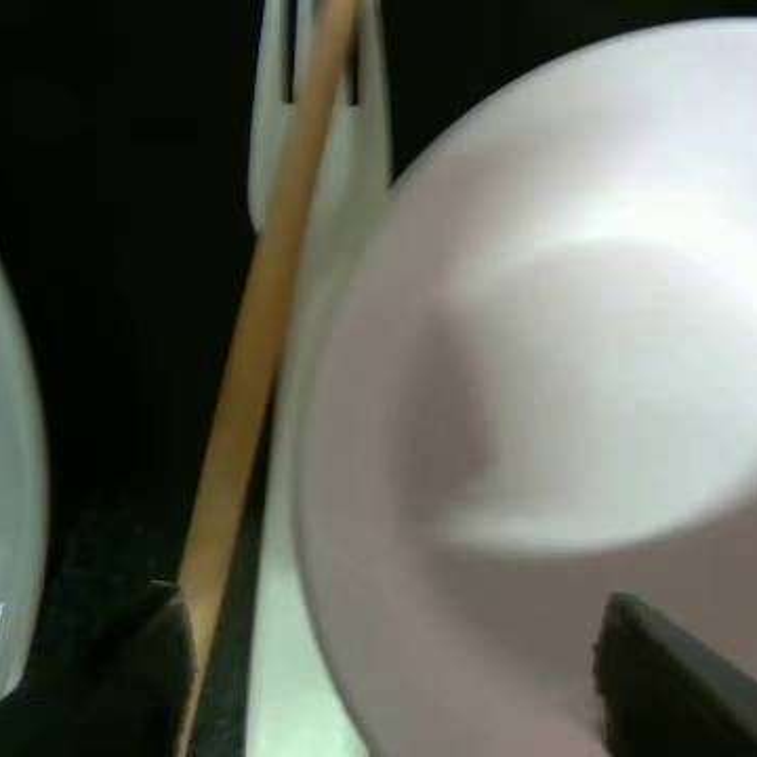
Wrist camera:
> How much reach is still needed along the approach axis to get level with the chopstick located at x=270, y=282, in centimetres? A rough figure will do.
4
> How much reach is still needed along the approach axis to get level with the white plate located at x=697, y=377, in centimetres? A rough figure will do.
5
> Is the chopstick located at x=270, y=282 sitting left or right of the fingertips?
left
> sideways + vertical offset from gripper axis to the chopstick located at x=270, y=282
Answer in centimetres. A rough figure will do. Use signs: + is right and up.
[-2, 4]
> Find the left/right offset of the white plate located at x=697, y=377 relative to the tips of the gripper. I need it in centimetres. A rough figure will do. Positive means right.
6
